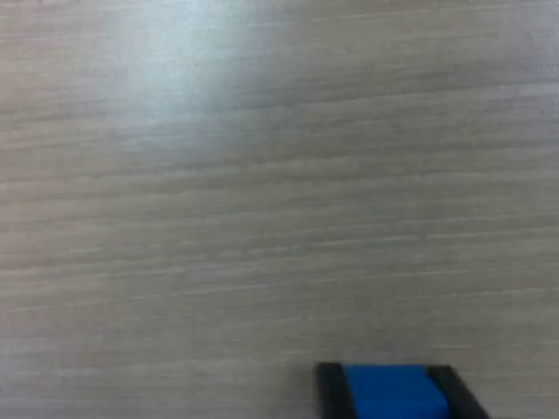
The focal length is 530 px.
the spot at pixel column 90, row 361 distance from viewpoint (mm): 172
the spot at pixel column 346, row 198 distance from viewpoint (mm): 162
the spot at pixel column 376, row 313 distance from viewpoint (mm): 164
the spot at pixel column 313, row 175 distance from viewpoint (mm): 163
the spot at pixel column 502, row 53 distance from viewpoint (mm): 156
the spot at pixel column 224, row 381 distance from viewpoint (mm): 169
